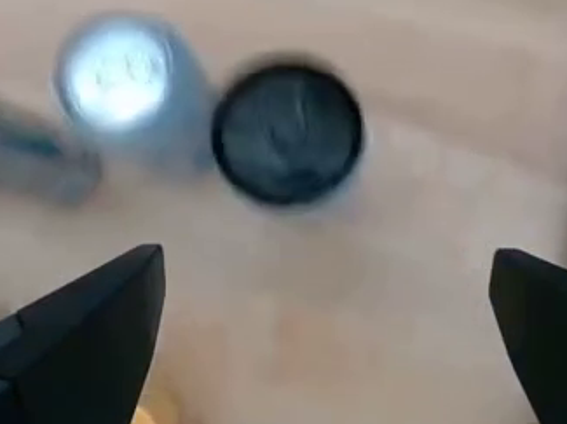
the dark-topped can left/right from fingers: left 0.008 m
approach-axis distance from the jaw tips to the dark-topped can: 0.086 m
